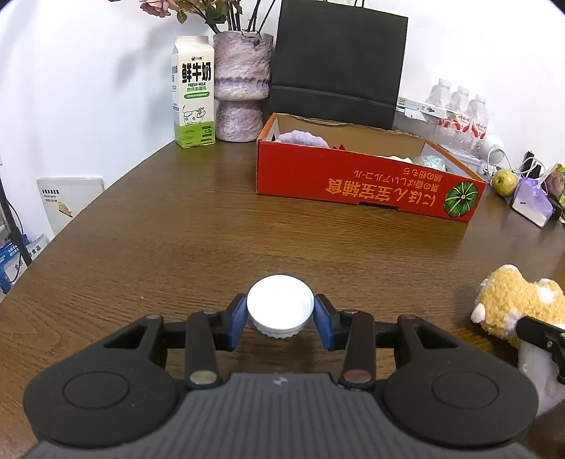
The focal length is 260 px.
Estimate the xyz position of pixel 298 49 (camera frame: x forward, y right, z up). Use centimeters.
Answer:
(40.6, 3.2, 35.2)

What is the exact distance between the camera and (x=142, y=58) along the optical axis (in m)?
0.501

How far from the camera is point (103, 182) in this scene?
71.9 centimetres

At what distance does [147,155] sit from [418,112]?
70.0 centimetres

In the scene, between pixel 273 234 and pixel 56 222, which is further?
pixel 56 222

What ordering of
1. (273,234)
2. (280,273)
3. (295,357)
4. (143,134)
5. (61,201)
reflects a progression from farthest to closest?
(61,201)
(143,134)
(273,234)
(280,273)
(295,357)

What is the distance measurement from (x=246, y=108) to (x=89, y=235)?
0.385 metres

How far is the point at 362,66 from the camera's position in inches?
16.10

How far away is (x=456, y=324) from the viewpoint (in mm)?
174

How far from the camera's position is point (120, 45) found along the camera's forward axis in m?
0.471

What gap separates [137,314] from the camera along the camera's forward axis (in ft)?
0.542

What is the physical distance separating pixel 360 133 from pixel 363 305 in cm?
39.2

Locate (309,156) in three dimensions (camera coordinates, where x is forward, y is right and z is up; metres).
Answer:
(0.290, 0.032, 0.090)

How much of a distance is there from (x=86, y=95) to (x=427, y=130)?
93.0 cm

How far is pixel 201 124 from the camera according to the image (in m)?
0.467

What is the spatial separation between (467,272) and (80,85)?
999 millimetres

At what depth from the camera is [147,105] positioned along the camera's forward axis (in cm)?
57.7

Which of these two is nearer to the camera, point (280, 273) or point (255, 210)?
point (280, 273)

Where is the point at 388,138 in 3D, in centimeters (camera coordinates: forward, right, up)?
(47.3, 21.6, 19.6)

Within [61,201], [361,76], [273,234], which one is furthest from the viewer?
[61,201]

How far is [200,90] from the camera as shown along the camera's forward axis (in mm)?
427

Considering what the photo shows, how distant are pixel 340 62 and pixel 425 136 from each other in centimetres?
23.9
